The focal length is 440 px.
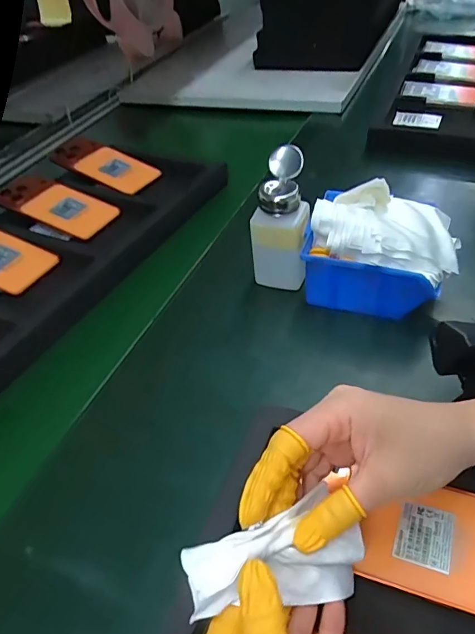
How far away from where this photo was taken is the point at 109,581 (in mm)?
292

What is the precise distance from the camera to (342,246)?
0.398 m

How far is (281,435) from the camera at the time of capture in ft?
0.752

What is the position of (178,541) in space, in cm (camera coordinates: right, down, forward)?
(-4.0, 15.6, 30.1)

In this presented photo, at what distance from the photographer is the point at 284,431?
0.230 metres

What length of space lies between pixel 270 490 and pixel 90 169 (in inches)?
22.58

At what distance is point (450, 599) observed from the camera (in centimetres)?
23.9

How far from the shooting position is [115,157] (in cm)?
67.8

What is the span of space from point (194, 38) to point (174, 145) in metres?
0.297

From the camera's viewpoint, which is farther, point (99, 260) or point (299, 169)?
point (99, 260)

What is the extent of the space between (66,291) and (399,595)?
415 millimetres

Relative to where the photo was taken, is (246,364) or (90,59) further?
(90,59)

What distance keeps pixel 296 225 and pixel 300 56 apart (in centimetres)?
56.7

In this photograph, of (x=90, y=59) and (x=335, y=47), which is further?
(x=90, y=59)

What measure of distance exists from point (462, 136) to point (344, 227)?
0.354 meters

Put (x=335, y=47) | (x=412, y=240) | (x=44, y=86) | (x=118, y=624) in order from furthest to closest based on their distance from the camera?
1. (x=44, y=86)
2. (x=335, y=47)
3. (x=412, y=240)
4. (x=118, y=624)

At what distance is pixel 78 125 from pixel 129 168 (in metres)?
0.278

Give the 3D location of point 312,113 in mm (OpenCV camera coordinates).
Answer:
(130, -337, 769)

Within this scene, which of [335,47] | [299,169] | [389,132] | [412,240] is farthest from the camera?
[335,47]

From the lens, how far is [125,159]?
681 mm

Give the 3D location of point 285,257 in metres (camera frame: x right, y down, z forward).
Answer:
(0.050, -0.058, 0.450)

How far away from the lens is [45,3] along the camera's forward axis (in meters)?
1.112

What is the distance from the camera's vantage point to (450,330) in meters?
0.274
